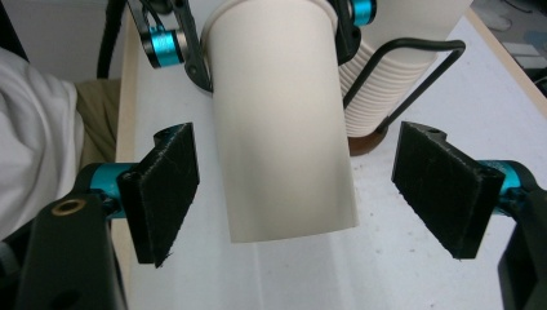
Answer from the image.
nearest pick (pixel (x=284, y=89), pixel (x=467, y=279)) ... pixel (x=284, y=89)
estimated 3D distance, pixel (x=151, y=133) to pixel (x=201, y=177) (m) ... 0.063
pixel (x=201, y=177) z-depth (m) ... 0.239
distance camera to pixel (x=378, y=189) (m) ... 0.267
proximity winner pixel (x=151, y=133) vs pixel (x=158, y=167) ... pixel (x=158, y=167)
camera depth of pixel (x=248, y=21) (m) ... 0.121
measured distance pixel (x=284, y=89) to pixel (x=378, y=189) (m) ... 0.189
